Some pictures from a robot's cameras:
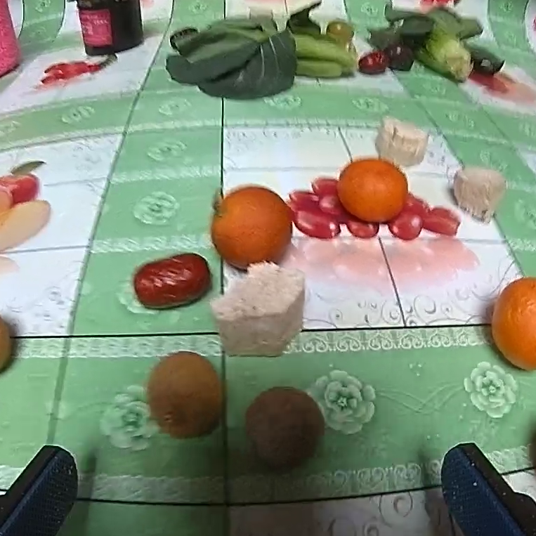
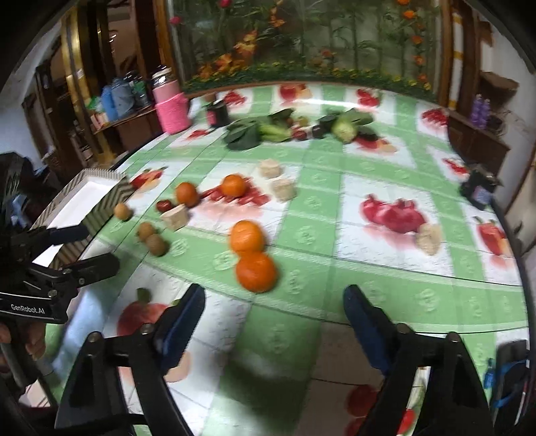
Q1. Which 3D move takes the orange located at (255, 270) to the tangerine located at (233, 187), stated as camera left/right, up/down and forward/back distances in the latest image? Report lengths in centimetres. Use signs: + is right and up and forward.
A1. (-3.3, +8.1, +8.3)

